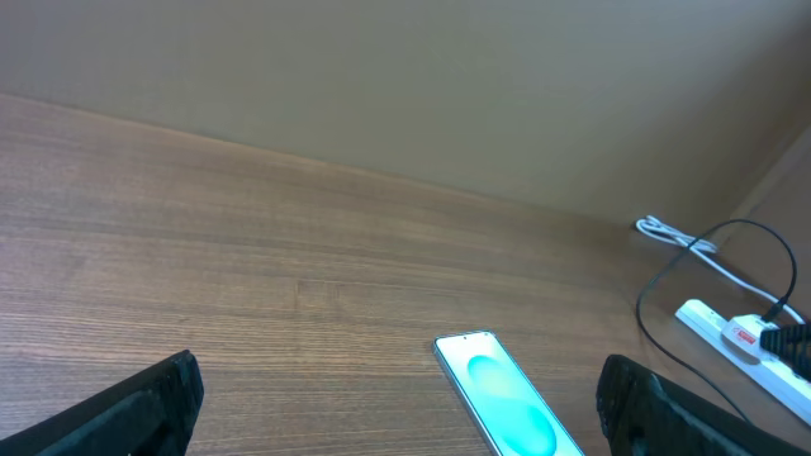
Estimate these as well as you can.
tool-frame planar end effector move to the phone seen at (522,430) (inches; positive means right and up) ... [+4, -8]
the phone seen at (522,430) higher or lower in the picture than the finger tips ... lower
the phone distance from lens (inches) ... 12
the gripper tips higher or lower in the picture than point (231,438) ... higher
